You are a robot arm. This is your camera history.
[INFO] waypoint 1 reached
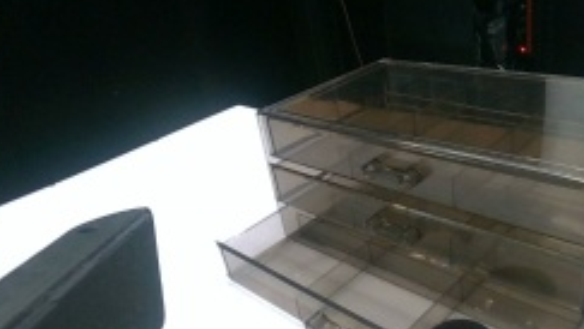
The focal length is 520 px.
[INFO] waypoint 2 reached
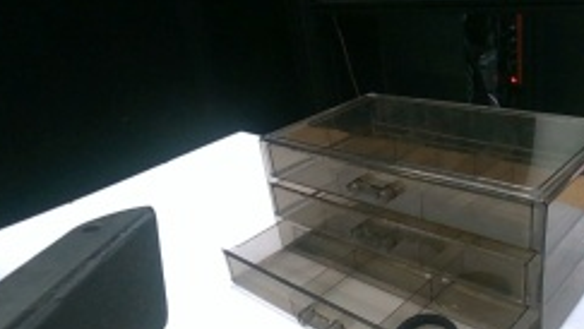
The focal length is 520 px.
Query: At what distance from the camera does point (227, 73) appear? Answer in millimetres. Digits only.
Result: 1395
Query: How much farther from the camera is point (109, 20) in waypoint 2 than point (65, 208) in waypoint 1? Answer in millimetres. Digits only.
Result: 618
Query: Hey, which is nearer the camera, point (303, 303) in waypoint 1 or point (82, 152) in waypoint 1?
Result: point (303, 303) in waypoint 1
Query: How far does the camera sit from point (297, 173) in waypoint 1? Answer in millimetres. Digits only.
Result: 344
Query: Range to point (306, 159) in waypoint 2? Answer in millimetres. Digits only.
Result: 379
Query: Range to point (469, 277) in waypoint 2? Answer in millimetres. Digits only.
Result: 299
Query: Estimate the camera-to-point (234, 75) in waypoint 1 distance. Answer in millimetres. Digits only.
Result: 1368
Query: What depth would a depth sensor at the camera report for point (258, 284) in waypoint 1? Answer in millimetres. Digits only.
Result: 330
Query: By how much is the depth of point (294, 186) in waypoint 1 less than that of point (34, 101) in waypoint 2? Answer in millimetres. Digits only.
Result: 696
